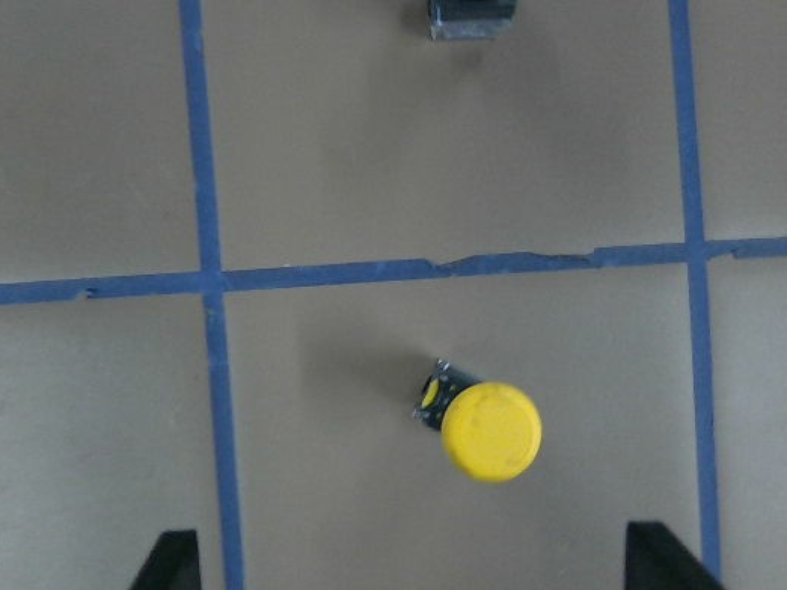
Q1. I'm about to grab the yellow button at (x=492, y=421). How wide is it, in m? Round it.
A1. Just about 0.04 m.

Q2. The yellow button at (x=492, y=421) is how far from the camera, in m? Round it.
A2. That's 0.27 m.

